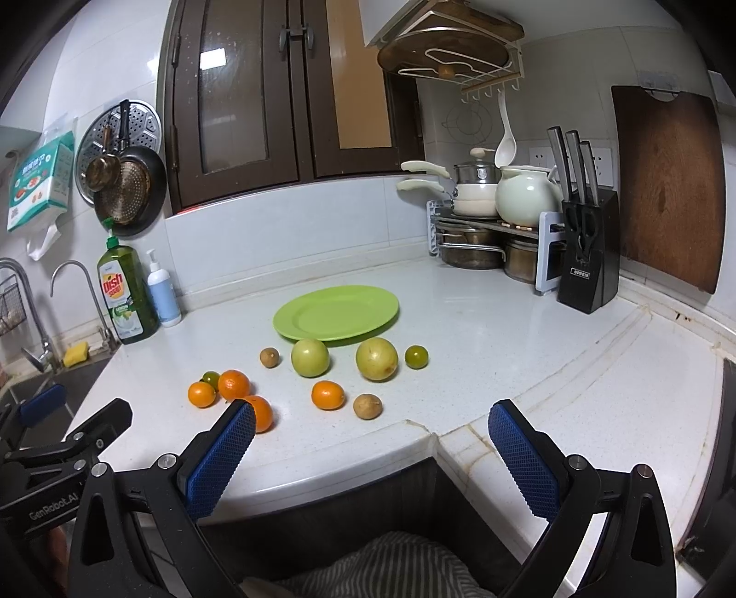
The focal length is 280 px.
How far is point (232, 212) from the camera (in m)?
0.599
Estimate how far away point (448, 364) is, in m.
0.346
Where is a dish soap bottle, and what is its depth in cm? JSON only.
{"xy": [134, 318], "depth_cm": 47.1}
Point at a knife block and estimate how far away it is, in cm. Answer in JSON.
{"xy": [589, 283], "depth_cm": 40.3}
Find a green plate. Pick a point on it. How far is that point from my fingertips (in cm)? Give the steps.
Where the fingertips would meet: at (374, 394), depth ≈ 12.9 cm
Green plate: at (336, 312), depth ≈ 51.4 cm
Forward = object depth - fingertip depth = 51.4 - 12.9 = 38.5 cm
Right of the fingertips ≈ -6.7 cm
Down from the fingertips ≈ -4.4 cm
Straight-line distance = √(forward² + right² + down²) = √(38.5² + (-6.7)² + (-4.4)²) = 39.3 cm
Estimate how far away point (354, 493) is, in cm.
23.4
